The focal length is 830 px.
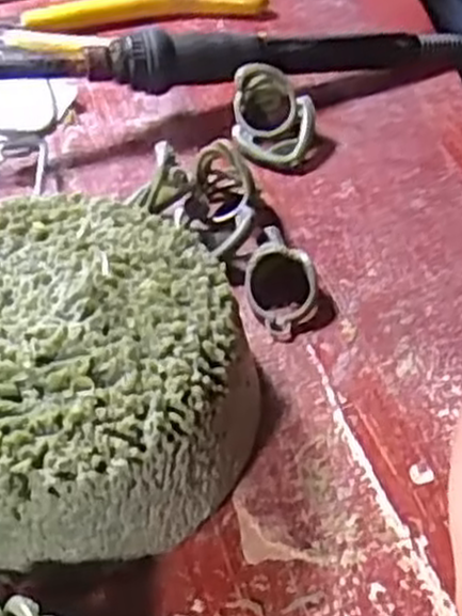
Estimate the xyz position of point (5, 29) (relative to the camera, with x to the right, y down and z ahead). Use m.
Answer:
(-0.092, -0.112, 0.370)

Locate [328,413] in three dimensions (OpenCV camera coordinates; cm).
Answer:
(2.9, 3.2, 24.6)

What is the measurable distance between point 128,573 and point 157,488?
3.0 centimetres

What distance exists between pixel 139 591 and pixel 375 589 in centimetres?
6.2

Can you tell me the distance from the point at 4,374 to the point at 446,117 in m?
0.214

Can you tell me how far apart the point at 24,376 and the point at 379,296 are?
125mm

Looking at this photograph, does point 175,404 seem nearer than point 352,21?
Yes

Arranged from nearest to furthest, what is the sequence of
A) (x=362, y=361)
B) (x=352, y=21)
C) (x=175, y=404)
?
1. (x=175, y=404)
2. (x=362, y=361)
3. (x=352, y=21)

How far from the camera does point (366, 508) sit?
0.225 meters

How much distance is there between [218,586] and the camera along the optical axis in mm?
211

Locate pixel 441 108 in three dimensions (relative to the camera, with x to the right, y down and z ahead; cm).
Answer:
(8.4, -7.7, 34.3)

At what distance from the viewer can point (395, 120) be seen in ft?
1.119

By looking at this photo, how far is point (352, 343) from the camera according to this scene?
265mm

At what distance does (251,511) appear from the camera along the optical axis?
226 millimetres

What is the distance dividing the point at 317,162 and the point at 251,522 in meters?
0.154

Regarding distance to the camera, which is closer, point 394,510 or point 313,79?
point 394,510

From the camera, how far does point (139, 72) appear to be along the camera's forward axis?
1.060 feet

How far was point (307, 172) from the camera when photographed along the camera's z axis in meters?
0.320

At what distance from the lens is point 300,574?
21.2cm

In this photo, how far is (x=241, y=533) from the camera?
0.222 meters

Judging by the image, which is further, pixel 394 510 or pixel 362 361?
pixel 362 361

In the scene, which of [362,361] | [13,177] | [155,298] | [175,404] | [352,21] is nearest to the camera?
[175,404]

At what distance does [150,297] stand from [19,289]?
0.035 metres
